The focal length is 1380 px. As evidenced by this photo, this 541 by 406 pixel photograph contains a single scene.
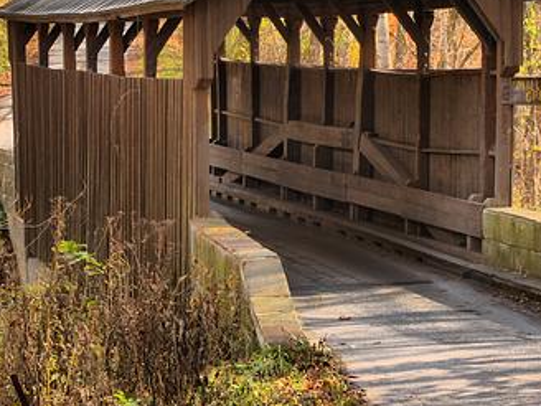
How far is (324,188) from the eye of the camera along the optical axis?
692 inches

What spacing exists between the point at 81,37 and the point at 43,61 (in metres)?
0.83

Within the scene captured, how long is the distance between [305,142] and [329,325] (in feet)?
21.7

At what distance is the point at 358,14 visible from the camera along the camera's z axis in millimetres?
17242

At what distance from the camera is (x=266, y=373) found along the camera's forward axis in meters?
9.66

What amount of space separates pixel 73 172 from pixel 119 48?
2.38m

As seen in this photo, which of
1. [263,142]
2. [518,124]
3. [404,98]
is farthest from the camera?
[518,124]

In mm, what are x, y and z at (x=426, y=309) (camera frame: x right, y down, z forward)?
(1399, 955, 12394)

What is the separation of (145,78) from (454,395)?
548 cm

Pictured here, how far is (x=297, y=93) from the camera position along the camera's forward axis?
18934mm

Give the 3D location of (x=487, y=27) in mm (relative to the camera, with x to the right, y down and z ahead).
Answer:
(2167, -1757, 13669)

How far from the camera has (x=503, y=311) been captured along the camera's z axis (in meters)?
12.2

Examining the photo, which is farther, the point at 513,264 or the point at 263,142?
the point at 263,142

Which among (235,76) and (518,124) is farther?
(518,124)

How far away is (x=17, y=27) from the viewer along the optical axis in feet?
63.9

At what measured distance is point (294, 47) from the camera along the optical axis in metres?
18.8

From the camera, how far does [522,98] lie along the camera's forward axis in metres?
13.5

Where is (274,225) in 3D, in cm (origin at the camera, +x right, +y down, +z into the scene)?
(6, 28, 1795)

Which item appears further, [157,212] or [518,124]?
[518,124]

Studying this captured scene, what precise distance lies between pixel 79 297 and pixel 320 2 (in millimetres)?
8691

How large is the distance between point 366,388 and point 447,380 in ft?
1.94

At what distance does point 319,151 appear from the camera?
1815 cm

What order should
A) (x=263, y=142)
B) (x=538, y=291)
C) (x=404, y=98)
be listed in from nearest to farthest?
(x=538, y=291)
(x=404, y=98)
(x=263, y=142)
